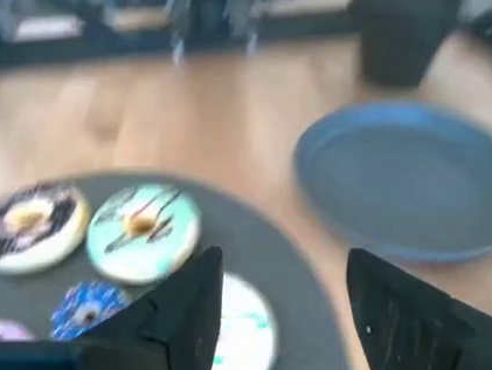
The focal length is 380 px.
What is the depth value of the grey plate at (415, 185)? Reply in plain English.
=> The camera sees the grey plate at (415, 185) at a depth of 0.327 meters.
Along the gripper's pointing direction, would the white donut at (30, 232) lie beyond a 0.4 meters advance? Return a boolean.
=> false
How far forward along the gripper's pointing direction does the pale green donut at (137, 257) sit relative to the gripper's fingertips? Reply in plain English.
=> Depth-wise, along the approach, the pale green donut at (137, 257) lies in front of the fingers by 0.135 meters.
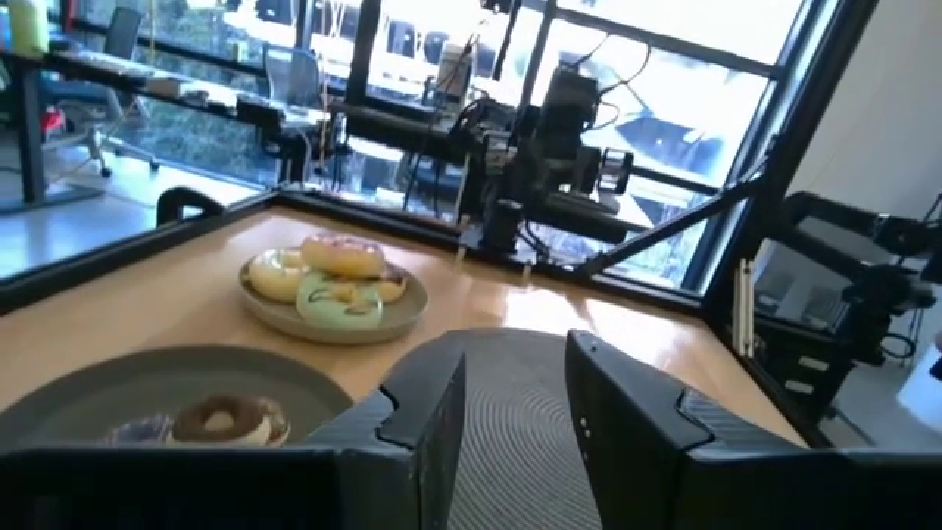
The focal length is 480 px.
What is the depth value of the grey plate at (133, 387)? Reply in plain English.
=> The camera sees the grey plate at (133, 387) at a depth of 0.313 meters.
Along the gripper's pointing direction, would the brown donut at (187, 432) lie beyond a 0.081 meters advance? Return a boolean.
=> true
